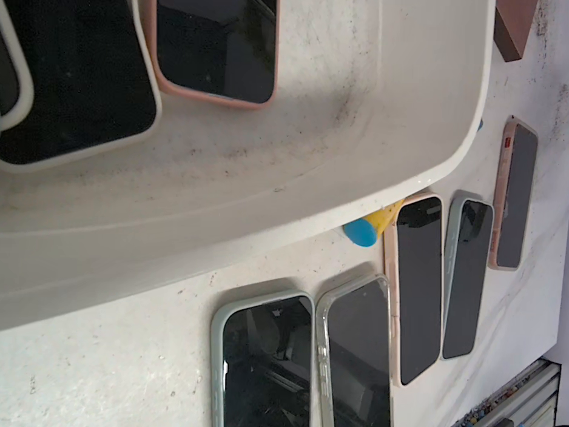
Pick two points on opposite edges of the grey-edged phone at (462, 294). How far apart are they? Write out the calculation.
Actual size ≈ 15.0 cm
Edges: (456, 356), (472, 199)
Size in the image = √((472 - 456)² + (356 - 199)²) = 158 px
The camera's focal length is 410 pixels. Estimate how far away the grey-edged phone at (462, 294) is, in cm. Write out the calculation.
Distance from the camera = focal length × actual size / size in the image = 410 × 15.0 / 158 = 38.9 cm
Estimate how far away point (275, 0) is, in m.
0.23
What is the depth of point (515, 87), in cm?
45.9
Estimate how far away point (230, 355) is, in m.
0.24
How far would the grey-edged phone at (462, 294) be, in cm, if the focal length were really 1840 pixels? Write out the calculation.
Distance from the camera = focal length × actual size / size in the image = 1840 × 15.0 / 158 = 174.7 cm
